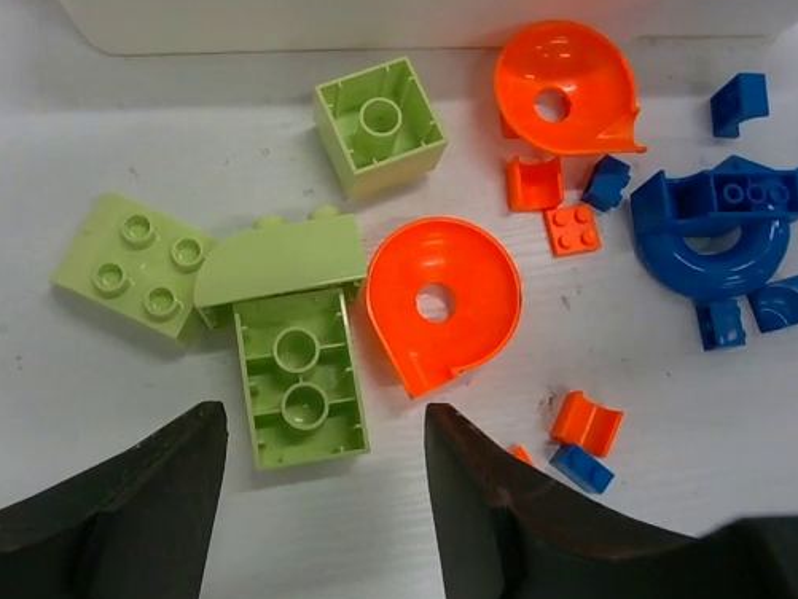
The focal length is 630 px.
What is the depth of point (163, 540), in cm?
9.8
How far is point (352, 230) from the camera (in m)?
0.172
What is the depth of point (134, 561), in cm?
8.6
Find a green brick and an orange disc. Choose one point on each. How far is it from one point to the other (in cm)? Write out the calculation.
Green brick: pixel (376, 123), depth ≈ 19.6 cm
Orange disc: pixel (561, 59), depth ≈ 20.6 cm
Difference across the image ≈ 6.7 cm
Depth difference = 20.6 - 19.6 = 1.0 cm
Straight-line distance = √(difference across the image² + depth difference²) = √(6.7² + 1.0²) = 6.8 cm
